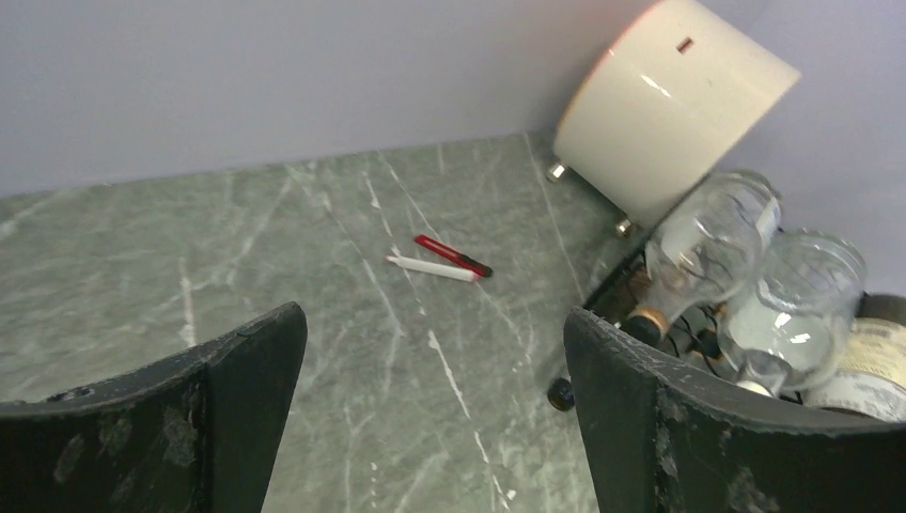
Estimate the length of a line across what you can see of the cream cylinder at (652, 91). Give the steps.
Physical span ≈ 16.5 cm
Endpoints: (609, 48), (719, 157)
Span in the image = sqrt((719 - 609)^2 + (157 - 48)^2) = 155 px
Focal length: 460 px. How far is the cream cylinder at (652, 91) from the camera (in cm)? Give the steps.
Distance = focal length * physical span / span in the image = 460 * 16.5 / 155 = 49.0 cm
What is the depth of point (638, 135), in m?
0.516
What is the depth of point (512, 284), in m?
0.556
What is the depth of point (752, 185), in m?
0.452
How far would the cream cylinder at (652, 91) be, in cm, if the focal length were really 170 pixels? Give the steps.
Distance = focal length * physical span / span in the image = 170 * 16.5 / 155 = 18.1 cm
